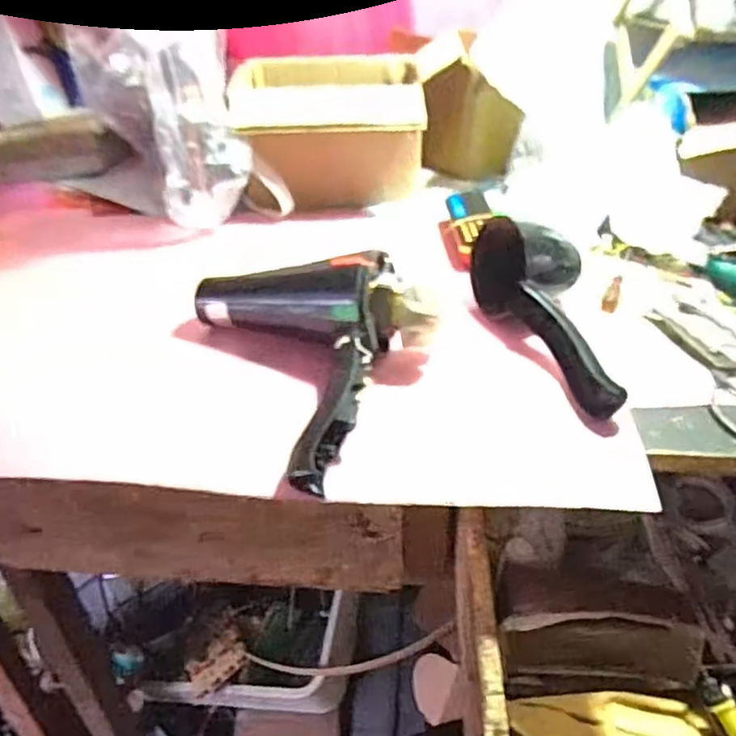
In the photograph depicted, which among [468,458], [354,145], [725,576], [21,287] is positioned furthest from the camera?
[354,145]

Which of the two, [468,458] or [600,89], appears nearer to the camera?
[468,458]

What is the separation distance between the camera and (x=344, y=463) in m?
0.437

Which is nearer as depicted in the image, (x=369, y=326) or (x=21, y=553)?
(x=369, y=326)

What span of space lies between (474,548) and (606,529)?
14.0 cm

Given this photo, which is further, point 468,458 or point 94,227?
point 94,227

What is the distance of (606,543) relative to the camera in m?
0.537

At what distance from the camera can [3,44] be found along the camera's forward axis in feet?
2.541

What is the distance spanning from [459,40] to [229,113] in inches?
10.84

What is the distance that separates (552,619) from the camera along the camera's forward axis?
1.529 feet

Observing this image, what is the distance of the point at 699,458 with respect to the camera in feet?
1.418

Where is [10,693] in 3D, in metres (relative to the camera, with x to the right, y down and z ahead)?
(-0.486, 0.443, 0.852)

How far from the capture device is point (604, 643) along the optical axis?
474mm

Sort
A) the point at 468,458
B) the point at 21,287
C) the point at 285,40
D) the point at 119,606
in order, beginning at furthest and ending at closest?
1. the point at 119,606
2. the point at 285,40
3. the point at 21,287
4. the point at 468,458

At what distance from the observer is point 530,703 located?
45.4 cm

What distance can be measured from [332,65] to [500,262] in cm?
41.1

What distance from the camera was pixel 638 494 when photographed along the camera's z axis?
407 millimetres

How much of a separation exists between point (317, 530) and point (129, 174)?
0.609m

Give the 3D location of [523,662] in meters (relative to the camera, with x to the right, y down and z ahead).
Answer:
(0.116, 0.220, 0.467)

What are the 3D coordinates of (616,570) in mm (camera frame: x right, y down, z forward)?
(210, 171, 529)

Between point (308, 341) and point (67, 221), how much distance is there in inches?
17.66

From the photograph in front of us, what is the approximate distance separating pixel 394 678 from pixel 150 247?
619mm

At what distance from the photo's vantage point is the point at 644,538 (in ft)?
1.741
